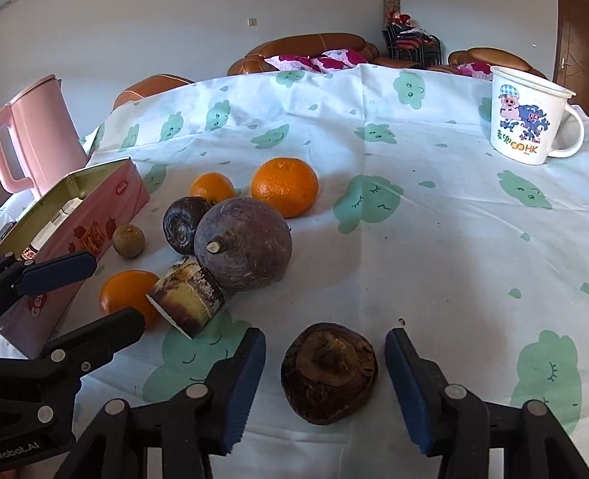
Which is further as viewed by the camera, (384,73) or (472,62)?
(472,62)

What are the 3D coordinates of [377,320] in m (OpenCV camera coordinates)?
(0.038, 0.038, 0.128)

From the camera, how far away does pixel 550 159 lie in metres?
0.232

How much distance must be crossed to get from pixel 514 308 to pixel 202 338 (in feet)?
0.546

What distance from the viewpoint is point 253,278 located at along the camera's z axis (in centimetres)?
13.6

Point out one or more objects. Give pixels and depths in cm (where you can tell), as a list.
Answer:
- large purple round fruit (243, 250): 12.8 cm
- pink kettle (32, 138)
- dark brown wrinkled fruit (330, 379): 9.1 cm
- white cartoon mug (525, 122): 20.8 cm

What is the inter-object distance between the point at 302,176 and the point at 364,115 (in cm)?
22.2

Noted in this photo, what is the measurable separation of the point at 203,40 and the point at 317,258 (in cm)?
286.7

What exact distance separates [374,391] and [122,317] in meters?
0.114

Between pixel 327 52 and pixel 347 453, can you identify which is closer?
pixel 347 453

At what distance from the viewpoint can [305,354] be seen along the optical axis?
99 millimetres

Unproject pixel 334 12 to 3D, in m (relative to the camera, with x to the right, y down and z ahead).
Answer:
(0.414, -2.913, 2.827)

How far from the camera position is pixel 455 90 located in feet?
1.037

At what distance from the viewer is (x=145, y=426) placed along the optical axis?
62 mm

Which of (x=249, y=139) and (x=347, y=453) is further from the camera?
(x=249, y=139)

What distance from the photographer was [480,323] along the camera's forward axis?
116 mm

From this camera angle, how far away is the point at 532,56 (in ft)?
7.133

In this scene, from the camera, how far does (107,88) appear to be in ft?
5.900
